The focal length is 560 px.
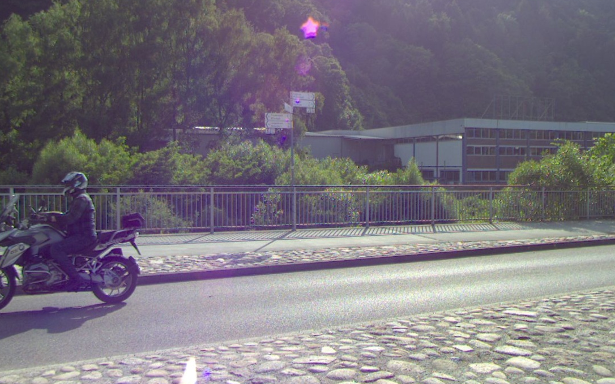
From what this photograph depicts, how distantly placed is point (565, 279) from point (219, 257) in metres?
5.93

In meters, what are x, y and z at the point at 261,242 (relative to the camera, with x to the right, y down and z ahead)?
(-1.08, 1.10, 12.75)

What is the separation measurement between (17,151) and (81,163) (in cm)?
3029

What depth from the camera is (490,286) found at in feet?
28.6

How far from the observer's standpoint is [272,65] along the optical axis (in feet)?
253

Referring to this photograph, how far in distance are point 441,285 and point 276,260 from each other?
3033mm

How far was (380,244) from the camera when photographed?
12.8 m

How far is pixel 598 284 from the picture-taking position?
8.18 meters

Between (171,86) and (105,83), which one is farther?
(171,86)

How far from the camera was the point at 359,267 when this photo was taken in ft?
34.0

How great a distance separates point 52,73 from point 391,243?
220ft

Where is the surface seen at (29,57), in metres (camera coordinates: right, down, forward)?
(-34.74, -16.08, 66.75)

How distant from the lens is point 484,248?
13247 millimetres

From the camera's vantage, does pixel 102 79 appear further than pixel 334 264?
Yes

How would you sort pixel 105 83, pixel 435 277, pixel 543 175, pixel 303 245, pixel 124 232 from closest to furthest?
pixel 124 232 < pixel 435 277 < pixel 303 245 < pixel 543 175 < pixel 105 83

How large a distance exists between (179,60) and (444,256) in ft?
226

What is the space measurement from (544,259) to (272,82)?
69.9 metres

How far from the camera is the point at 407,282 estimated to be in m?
9.05

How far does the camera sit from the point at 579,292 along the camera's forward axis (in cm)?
734

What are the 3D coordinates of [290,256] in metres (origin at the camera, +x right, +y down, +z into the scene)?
(-0.34, 1.19, 10.75)

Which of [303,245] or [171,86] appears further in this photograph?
[171,86]

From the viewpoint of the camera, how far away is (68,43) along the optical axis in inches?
2609

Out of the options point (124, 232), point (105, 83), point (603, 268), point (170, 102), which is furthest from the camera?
point (170, 102)
